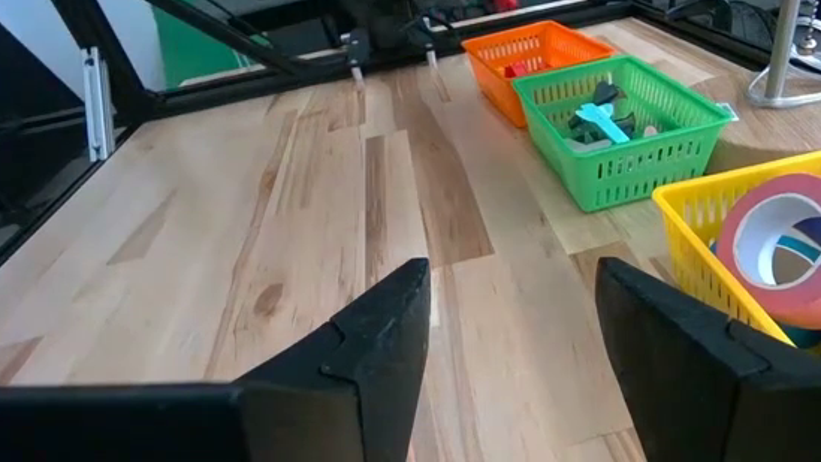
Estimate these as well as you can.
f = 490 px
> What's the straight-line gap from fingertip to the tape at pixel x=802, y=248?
~195 mm
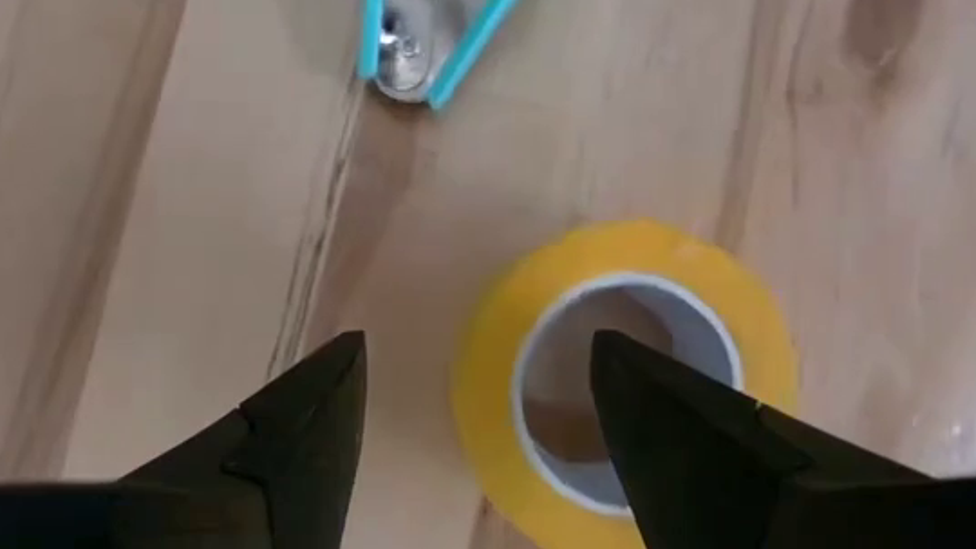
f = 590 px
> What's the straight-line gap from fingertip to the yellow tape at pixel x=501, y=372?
~8 mm
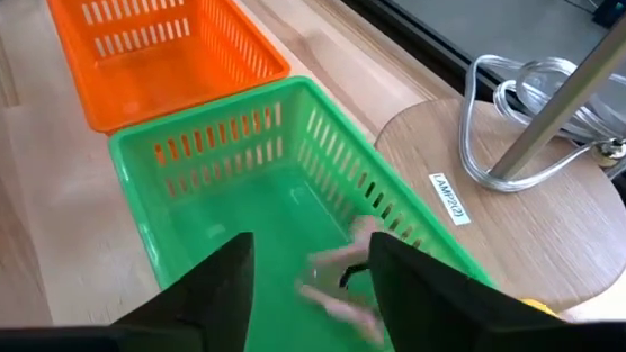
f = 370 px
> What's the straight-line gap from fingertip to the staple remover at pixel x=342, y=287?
~85 mm
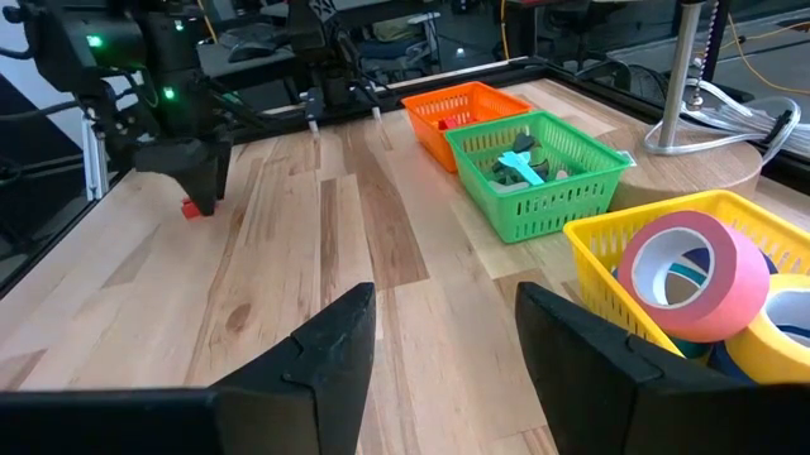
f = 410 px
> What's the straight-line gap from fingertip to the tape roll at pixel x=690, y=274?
~195 mm
